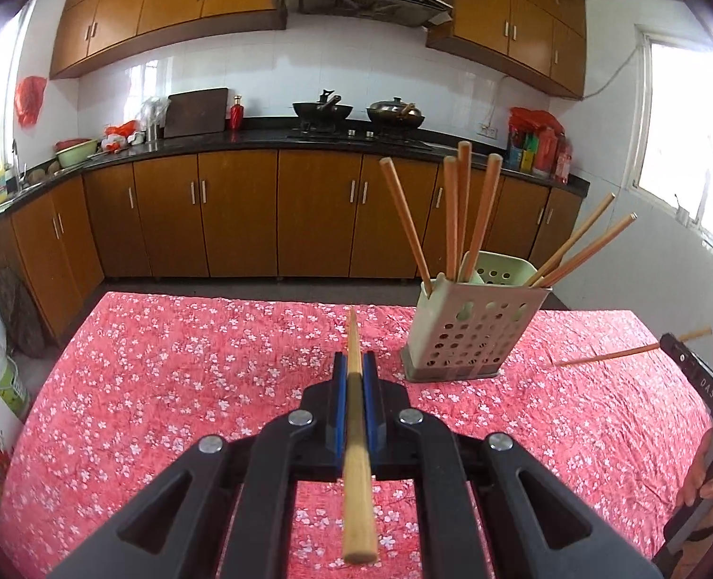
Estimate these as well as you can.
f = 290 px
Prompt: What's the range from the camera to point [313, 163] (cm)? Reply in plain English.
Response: 119.1 cm or so.

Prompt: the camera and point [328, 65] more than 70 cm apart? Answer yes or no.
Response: yes

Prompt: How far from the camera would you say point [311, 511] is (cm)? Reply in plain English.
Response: Close to 18.5 cm.

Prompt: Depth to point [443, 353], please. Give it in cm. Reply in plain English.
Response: The camera is 29.7 cm from point [443, 353].

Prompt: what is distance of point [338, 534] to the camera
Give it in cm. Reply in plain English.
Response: The camera is 16.9 cm from point [338, 534].

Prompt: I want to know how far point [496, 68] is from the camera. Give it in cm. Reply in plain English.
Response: The depth is 139.8 cm.

